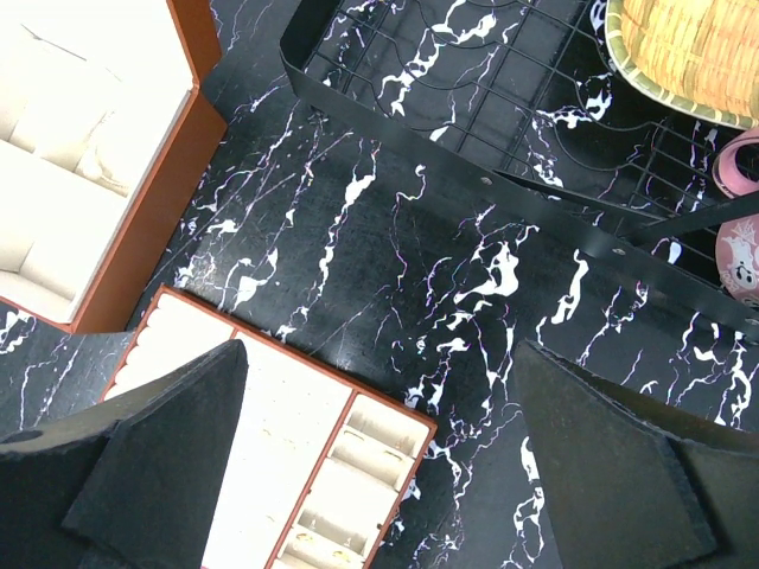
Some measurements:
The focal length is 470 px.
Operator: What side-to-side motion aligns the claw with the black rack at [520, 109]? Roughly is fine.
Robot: 106 mm to the right
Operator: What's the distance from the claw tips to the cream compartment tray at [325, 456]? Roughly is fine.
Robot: around 190 mm
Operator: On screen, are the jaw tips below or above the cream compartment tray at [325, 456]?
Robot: above
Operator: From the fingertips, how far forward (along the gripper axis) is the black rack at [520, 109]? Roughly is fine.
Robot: around 251 mm
